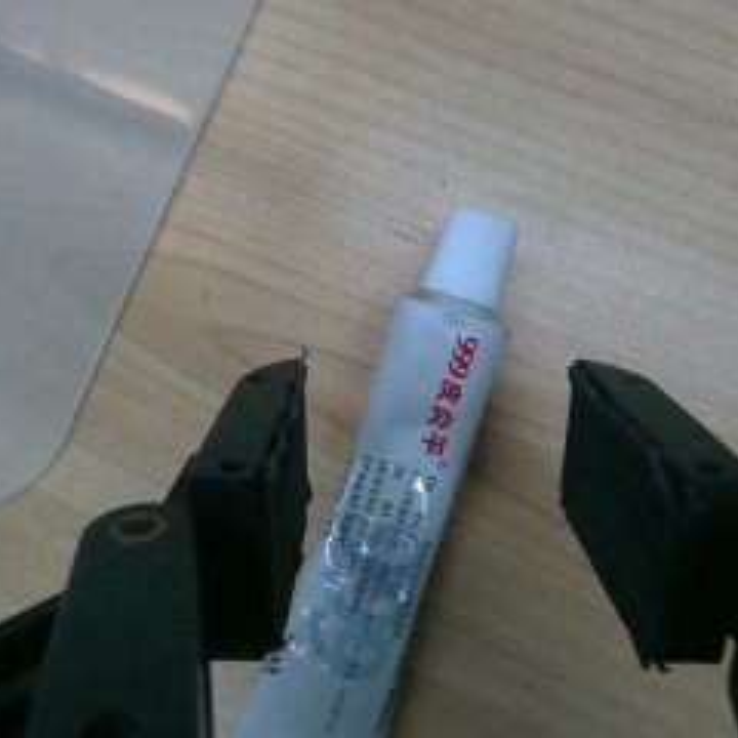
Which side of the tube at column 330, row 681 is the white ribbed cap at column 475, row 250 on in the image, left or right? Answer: Right
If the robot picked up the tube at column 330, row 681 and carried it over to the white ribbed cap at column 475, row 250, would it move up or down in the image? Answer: Up
